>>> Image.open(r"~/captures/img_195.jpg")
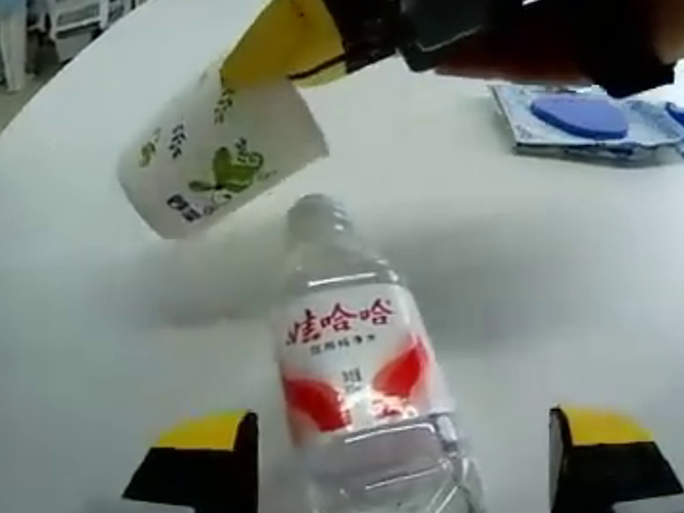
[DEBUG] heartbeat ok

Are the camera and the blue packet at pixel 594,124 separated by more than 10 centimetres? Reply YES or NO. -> YES
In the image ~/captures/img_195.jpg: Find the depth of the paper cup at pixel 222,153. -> 15 centimetres
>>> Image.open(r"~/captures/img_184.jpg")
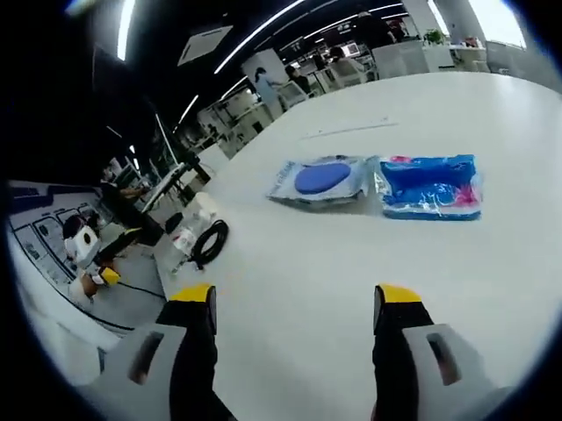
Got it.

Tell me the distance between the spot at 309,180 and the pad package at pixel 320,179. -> 2 centimetres
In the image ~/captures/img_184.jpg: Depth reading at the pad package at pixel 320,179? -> 30 centimetres
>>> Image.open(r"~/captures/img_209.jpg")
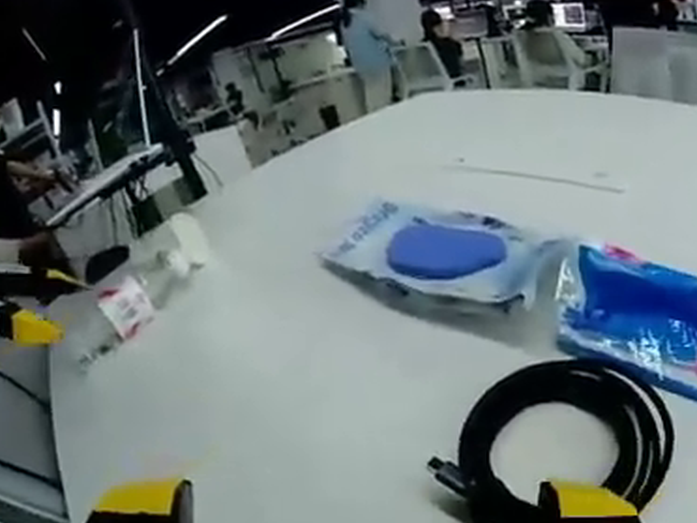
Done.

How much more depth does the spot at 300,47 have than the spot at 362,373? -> 475 centimetres
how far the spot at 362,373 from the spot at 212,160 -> 219 centimetres
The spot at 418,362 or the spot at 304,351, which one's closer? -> the spot at 418,362
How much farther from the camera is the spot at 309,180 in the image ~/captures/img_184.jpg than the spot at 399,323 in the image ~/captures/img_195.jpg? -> 20 centimetres
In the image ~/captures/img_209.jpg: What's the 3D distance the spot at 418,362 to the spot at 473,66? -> 340 centimetres
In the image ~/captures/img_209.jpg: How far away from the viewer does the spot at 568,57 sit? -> 210 centimetres
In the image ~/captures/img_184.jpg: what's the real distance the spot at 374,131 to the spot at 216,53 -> 471 centimetres
